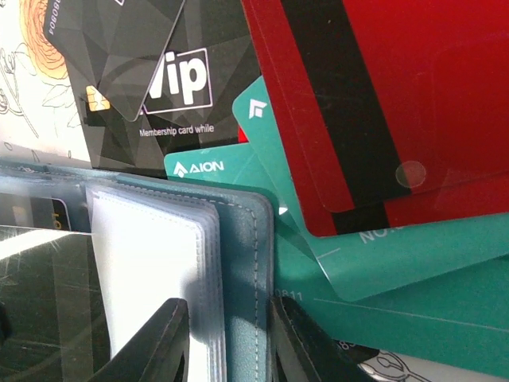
Prompt: Suppose the red card at (412, 125) and the black VIP card at (9, 210) traded spots. Would the red card at (412, 125) then be nearer the camera than the black VIP card at (9, 210)?
Response: no

Prompt: To grab the black VIP card at (9, 210), should the gripper move toward the right or left side of the image?
Response: left

Prompt: From the camera's view, does the black VIP card at (9, 210) add to the count of things on the gripper's right side?
Response: no

Prompt: If the arm drove the camera straight at either of the red card at (412, 125) or the black VIP card at (9, 210) at the same speed, which would leave less time to stop before impact?
Response: the red card

